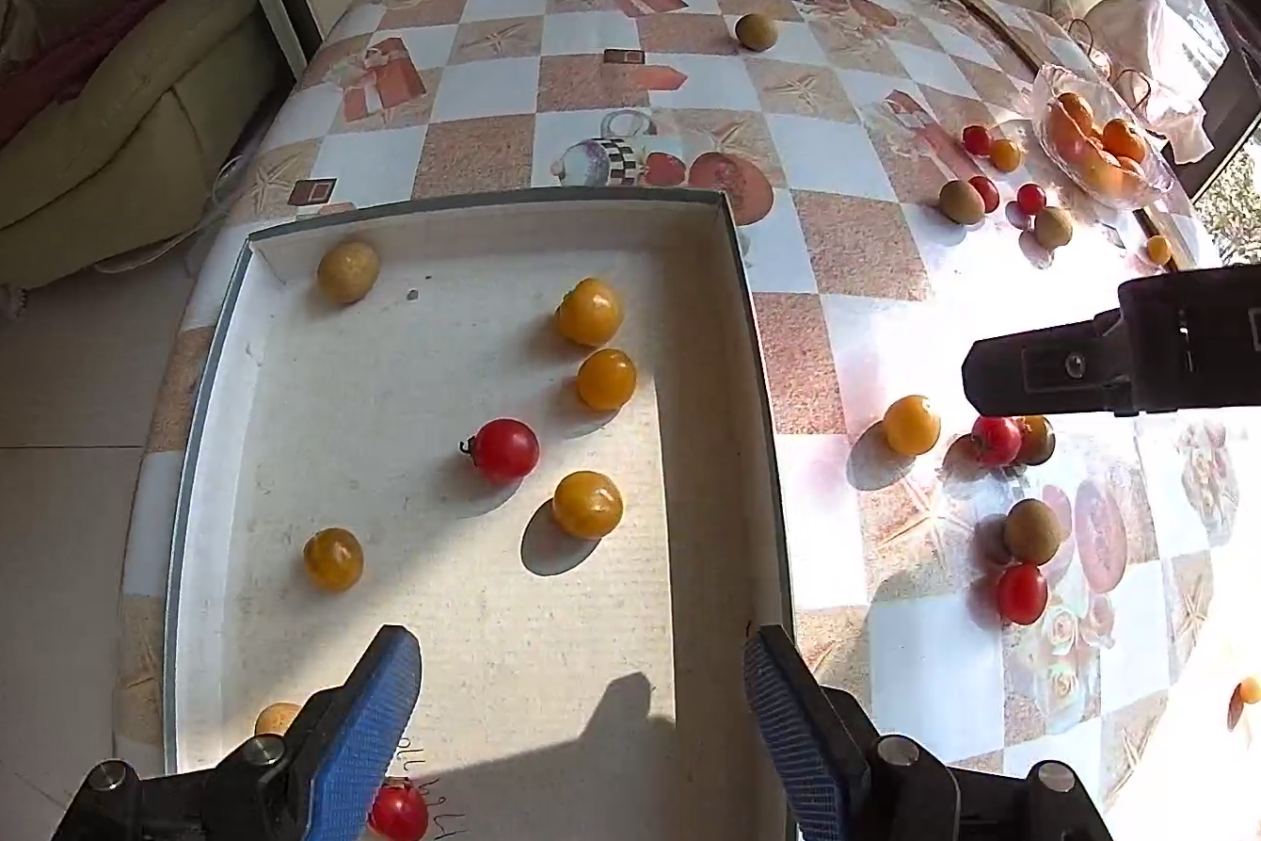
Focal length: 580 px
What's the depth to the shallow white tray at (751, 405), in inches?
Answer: 7.6 inches.
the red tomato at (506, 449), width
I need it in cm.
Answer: 2.4 centimeters.
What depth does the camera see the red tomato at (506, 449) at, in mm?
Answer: 200 millimeters.
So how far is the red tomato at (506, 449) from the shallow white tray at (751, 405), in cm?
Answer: 8.6 centimeters.
